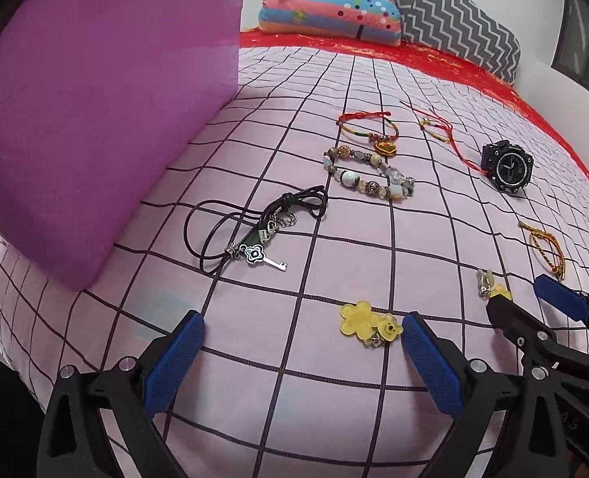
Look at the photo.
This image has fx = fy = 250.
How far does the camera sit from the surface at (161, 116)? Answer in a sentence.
Relative to the camera, the surface at (161, 116) sits at a depth of 5.8 inches.
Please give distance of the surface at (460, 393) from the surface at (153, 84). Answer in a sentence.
The Euclidean distance from the surface at (460, 393) to the surface at (153, 84) measures 8.8 inches.
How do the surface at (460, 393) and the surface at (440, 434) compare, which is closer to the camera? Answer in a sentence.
For the surface at (460, 393) versus the surface at (440, 434), closer to the camera is the surface at (460, 393).
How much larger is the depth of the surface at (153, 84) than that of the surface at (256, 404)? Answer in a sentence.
From the camera, the surface at (153, 84) is more distant than the surface at (256, 404) by 1.2 inches.
